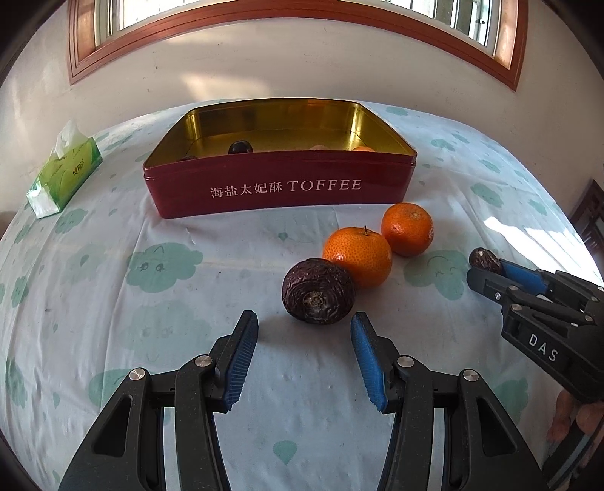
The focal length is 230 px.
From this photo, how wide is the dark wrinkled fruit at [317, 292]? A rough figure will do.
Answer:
4 cm or so.
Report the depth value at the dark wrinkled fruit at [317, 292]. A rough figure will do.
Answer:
Estimated at 11 cm.
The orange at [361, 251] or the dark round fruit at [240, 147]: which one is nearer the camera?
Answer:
The orange is nearer the lens.
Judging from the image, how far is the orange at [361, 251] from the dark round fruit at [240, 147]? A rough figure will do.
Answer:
Estimated: 18 cm.
